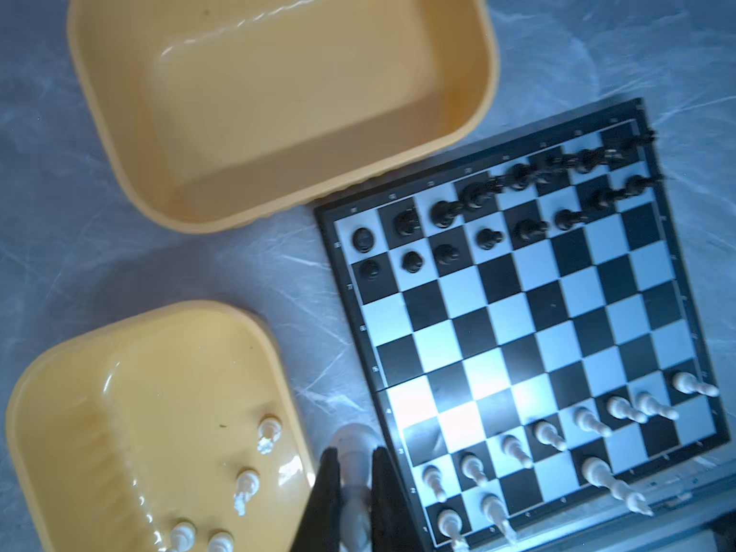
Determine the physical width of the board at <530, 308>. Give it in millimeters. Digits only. 278
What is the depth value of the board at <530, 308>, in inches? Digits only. 10.3
